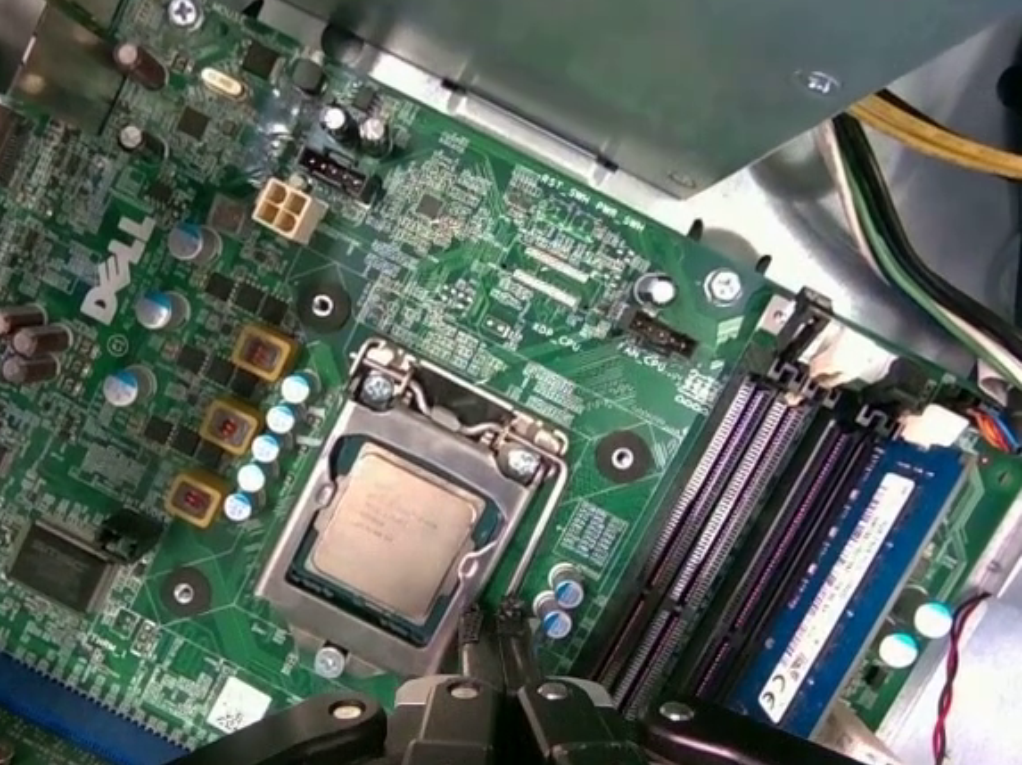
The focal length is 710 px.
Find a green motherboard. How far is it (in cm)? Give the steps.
Location: (464, 255)
Opposite edges: (134, 718), (433, 111)
Apparent size = sqrt((433 - 134)**2 + (718 - 111)**2) = 677 px
Actual size ~ 15.6 cm
Depth = focal length * actual size / apparent size = 710 * 15.6 / 677 = 16.4 cm
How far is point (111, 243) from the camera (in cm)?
15.7
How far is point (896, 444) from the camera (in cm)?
13.9
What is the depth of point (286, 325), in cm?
15.7
